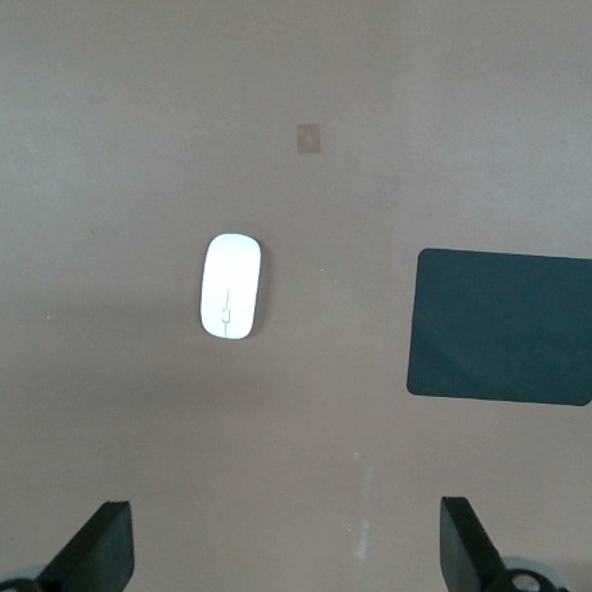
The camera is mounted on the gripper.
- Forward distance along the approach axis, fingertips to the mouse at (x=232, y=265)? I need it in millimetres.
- ~395 mm
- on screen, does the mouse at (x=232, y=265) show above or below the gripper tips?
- above
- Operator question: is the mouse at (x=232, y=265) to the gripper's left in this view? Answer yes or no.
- yes
